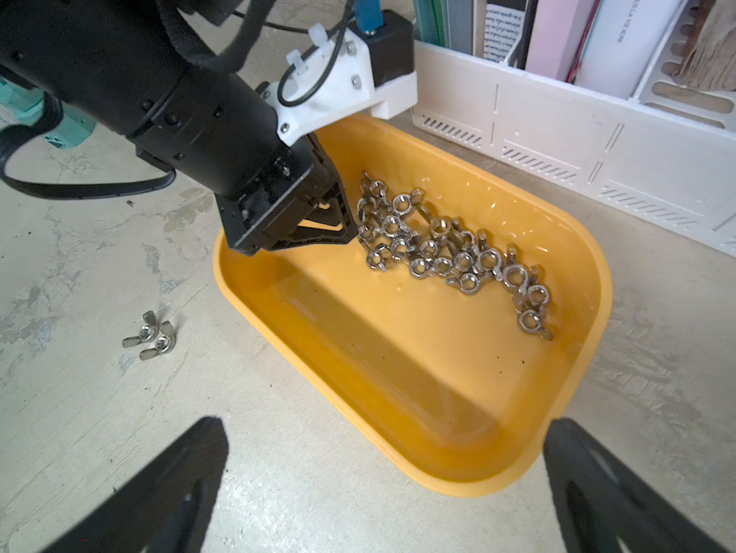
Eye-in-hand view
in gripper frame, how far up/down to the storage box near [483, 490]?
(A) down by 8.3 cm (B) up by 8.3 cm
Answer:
A
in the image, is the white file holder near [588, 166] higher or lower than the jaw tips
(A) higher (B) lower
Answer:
A
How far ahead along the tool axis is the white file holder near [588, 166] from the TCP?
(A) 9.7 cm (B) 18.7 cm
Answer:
B
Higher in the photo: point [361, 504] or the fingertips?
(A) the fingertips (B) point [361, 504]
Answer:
A
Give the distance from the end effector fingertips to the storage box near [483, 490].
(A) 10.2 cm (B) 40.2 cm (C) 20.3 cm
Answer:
A
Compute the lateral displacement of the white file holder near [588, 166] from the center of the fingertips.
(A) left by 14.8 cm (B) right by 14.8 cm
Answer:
B
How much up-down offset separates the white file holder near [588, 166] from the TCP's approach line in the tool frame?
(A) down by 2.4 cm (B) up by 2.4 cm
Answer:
B
